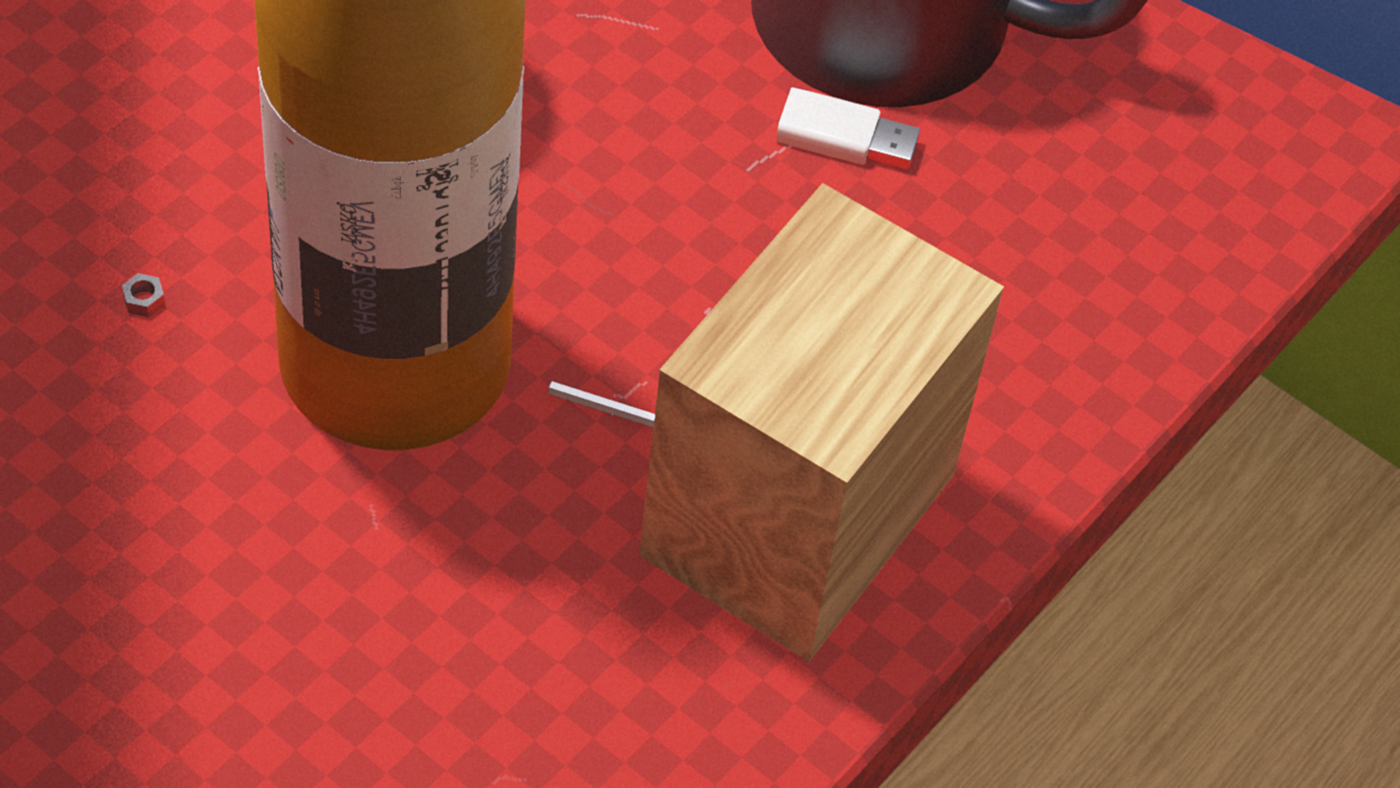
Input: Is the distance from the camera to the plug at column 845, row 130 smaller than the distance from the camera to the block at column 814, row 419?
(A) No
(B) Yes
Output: (A) No
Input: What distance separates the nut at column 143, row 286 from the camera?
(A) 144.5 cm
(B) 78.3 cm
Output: (B) 78.3 cm
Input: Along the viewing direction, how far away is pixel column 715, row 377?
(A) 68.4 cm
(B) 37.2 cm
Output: (A) 68.4 cm
